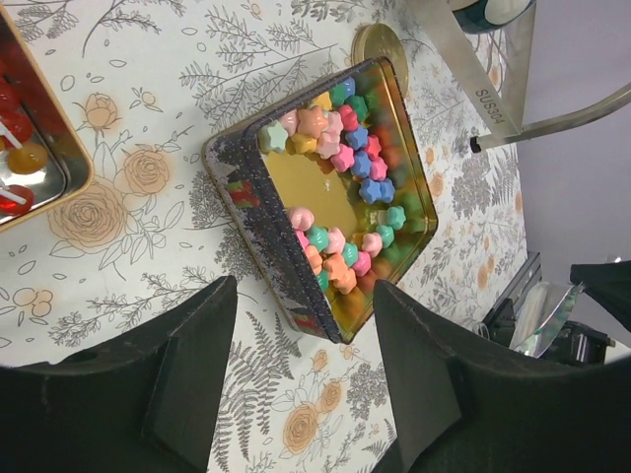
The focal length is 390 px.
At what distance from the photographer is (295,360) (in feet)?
1.047

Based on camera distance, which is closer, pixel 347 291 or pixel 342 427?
pixel 347 291

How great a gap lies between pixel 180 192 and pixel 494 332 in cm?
55.8

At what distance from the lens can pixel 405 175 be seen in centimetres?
36.7

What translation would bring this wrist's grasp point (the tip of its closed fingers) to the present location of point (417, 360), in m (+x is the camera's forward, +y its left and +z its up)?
(-0.058, -0.027, -0.011)

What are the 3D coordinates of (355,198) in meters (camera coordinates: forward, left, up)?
(0.365, -0.045, 0.039)

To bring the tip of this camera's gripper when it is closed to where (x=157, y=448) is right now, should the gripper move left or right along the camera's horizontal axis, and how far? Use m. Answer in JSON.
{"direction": "left", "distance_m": 0.028}

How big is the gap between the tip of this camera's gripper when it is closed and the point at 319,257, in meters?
0.149

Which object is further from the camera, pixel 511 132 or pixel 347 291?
pixel 511 132

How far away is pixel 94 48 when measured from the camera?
0.208m

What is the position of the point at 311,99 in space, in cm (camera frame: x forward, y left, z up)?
(25.1, -0.2, 9.2)

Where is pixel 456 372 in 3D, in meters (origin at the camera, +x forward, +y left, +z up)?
(0.068, -0.027, -0.024)

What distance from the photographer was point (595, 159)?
0.676 m

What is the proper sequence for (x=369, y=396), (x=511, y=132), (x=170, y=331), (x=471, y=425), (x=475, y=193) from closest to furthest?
1. (x=471, y=425)
2. (x=170, y=331)
3. (x=369, y=396)
4. (x=511, y=132)
5. (x=475, y=193)

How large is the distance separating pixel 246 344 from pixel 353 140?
0.633ft

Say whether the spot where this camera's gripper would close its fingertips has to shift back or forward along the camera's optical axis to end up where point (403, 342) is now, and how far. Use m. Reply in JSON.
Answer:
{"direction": "back", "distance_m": 0.045}

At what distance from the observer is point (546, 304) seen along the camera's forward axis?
404 millimetres

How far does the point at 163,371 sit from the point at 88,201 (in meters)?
0.166

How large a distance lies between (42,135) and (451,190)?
46.4 cm

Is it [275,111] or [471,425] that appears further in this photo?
[275,111]

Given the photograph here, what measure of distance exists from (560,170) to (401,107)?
1.812 feet

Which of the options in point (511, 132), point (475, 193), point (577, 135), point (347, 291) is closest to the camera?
point (347, 291)

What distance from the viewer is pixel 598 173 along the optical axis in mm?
681

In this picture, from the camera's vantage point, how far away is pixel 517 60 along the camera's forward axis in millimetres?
509

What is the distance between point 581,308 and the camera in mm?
793

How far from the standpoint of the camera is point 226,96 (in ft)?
0.880

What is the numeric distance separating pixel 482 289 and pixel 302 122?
1.488ft
